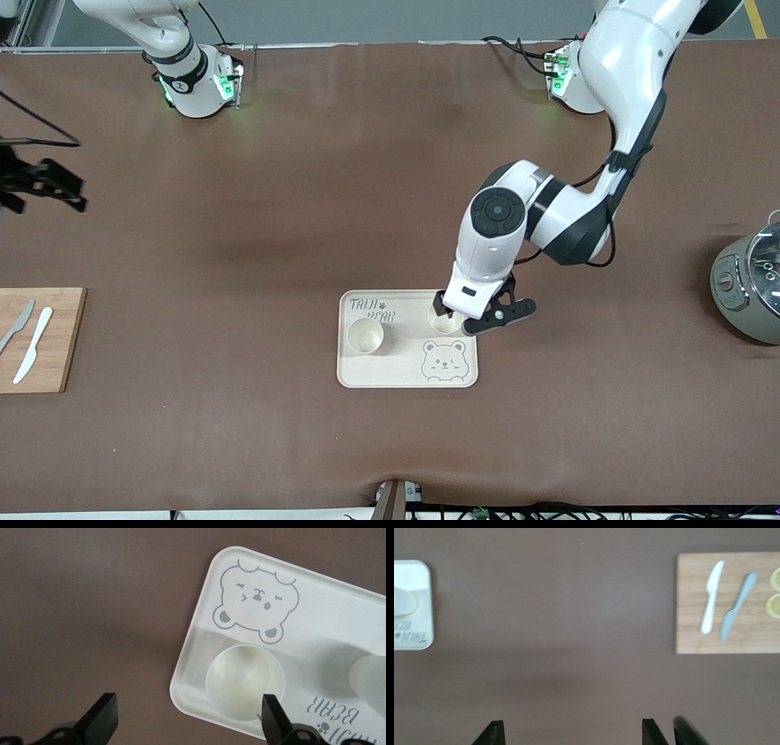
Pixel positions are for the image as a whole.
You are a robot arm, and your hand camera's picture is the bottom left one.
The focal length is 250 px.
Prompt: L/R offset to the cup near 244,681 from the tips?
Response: 6.1 cm right, more or less.

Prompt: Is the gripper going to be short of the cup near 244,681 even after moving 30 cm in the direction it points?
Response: no

